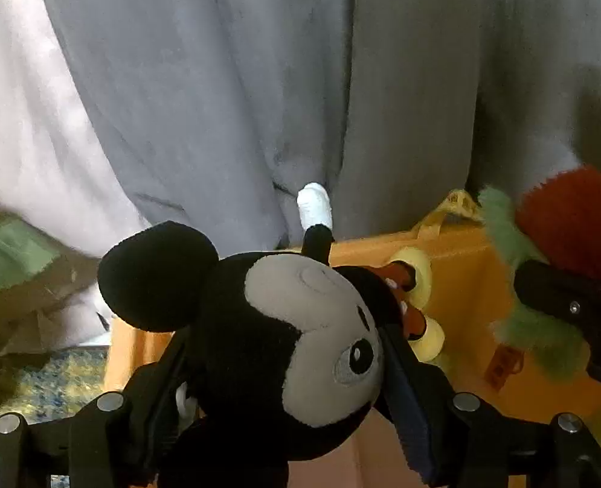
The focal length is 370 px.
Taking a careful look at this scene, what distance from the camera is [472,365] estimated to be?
0.308 m

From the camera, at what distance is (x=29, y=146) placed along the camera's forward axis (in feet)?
0.800

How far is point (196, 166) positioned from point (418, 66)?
171 millimetres

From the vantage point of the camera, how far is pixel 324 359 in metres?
0.087

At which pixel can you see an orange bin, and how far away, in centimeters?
(468, 285), 28.5 centimeters

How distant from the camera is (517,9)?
0.227m

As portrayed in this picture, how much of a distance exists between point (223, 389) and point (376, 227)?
9.45 inches

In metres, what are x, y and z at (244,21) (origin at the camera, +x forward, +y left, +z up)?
(0.208, 0.035, 0.144)

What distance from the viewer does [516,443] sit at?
6.4 cm

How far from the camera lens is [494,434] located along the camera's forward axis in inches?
2.53

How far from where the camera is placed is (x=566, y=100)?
0.245 m

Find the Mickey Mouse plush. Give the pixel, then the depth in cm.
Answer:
(287, 357), 8.3 cm

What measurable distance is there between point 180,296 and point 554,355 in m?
0.139

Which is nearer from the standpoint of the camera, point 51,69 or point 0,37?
point 0,37

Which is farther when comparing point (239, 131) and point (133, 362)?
point (239, 131)

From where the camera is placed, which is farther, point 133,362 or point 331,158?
point 331,158

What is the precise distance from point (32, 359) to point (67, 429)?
316 mm

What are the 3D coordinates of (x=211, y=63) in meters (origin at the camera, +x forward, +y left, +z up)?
(0.209, 0.056, 0.113)

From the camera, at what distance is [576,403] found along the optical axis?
0.609 feet
